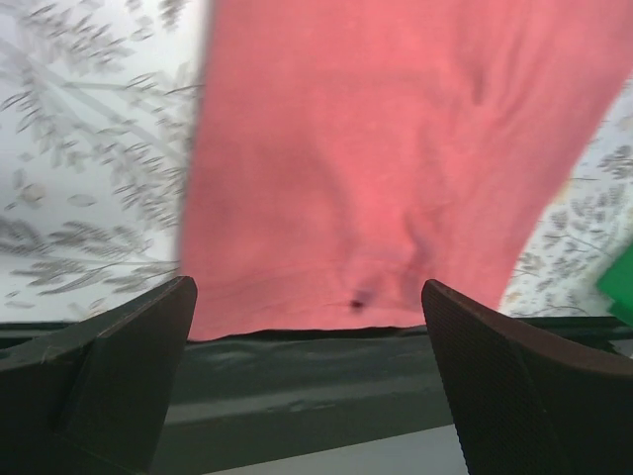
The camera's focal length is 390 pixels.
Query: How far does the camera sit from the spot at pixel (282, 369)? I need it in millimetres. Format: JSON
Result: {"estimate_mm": 253}
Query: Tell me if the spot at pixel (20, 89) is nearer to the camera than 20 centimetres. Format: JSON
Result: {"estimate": true}
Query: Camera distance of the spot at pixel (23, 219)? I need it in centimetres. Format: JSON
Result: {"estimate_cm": 15.1}
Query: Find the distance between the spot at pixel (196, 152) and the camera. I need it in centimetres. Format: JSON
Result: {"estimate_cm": 16.4}
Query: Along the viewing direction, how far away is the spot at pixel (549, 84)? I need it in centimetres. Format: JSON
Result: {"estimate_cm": 22.0}
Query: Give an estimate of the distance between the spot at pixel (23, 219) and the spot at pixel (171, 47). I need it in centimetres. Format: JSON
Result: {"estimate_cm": 8.8}
